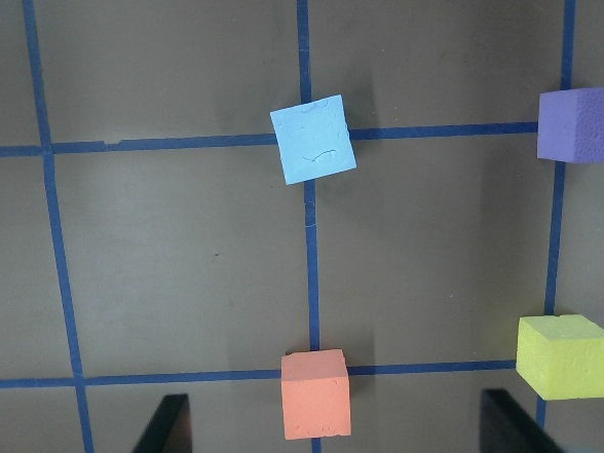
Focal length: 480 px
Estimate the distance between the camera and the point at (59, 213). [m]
0.455 metres
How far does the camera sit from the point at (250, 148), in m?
0.446 metres
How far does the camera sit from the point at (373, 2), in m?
0.421 metres
